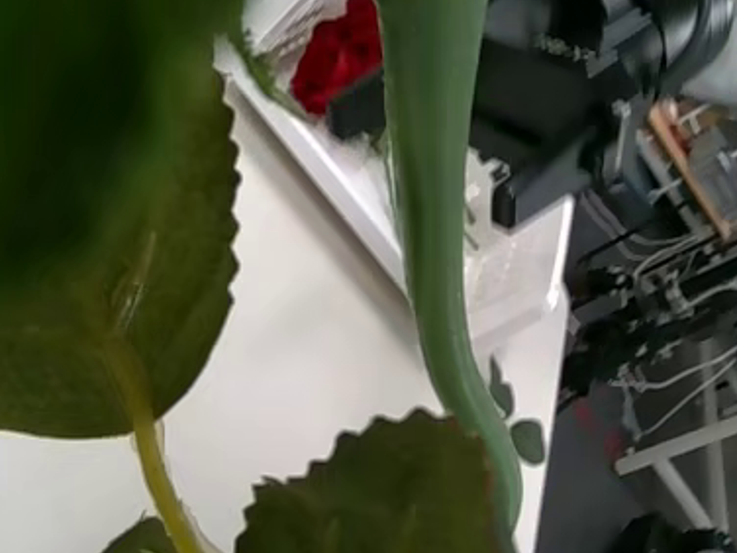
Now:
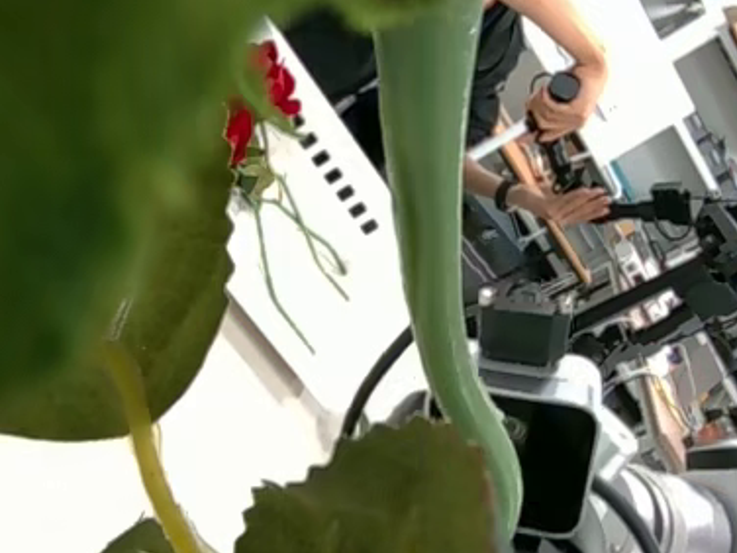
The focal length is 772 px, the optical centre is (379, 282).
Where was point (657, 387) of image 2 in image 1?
out of view
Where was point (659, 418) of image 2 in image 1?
out of view
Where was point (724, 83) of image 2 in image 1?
out of view
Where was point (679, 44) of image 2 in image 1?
out of view
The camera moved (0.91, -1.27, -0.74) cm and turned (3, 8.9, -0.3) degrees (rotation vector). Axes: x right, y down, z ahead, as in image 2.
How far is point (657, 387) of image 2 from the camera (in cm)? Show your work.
Match in image 1: out of view, so can't triangulate
Depth by eye ≈ 294.8 cm
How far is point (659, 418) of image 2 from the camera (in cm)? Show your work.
Match in image 1: out of view, so can't triangulate
Depth by eye ≈ 270.0 cm
